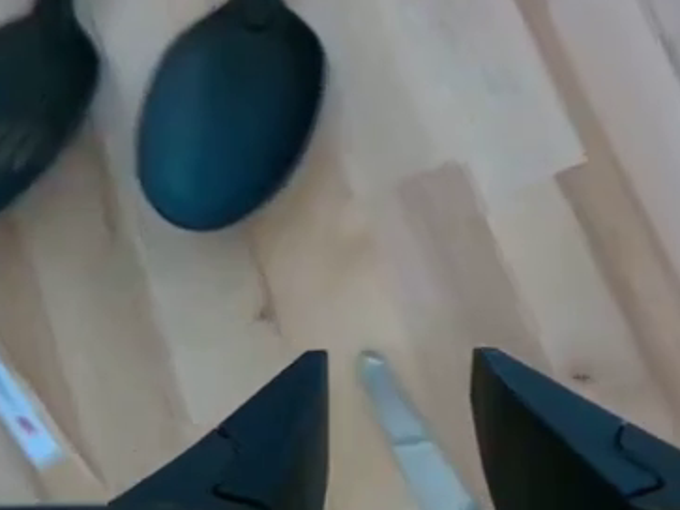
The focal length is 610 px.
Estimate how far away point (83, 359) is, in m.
0.244
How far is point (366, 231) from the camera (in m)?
0.237
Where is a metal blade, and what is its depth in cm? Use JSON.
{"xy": [418, 450], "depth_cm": 22.4}
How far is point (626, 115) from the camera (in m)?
0.231
